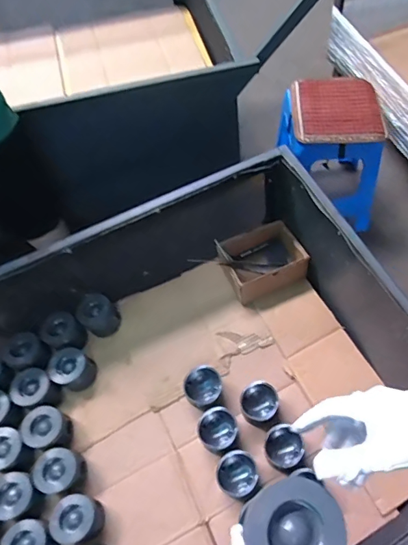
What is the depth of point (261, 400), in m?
0.99
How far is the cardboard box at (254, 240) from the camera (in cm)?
121.4
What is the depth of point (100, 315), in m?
1.11
